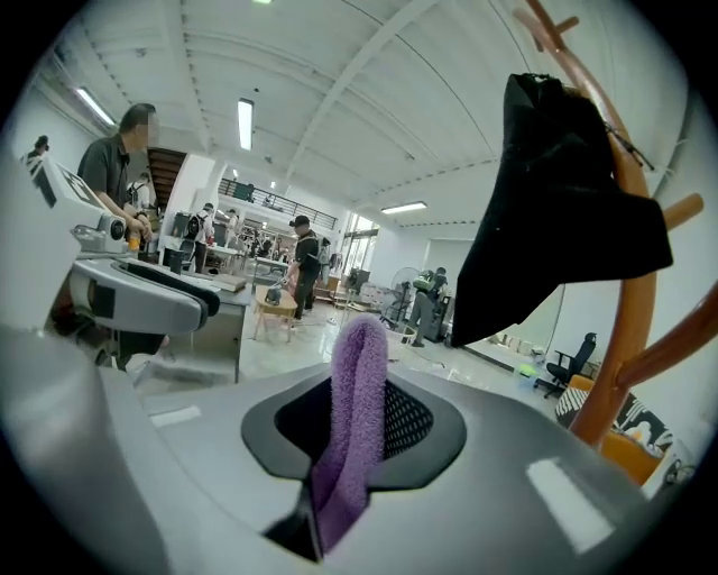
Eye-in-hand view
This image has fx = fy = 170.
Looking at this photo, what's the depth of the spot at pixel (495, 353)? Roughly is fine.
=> Estimated at 2.7 m.
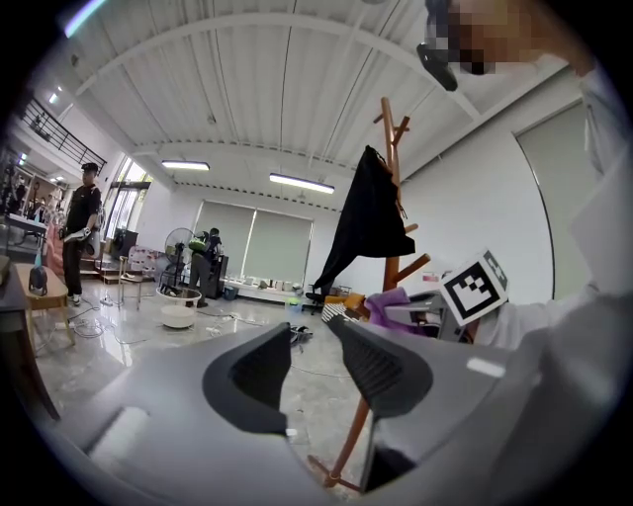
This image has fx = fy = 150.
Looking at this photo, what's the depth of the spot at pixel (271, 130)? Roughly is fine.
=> Estimated at 1.8 m.
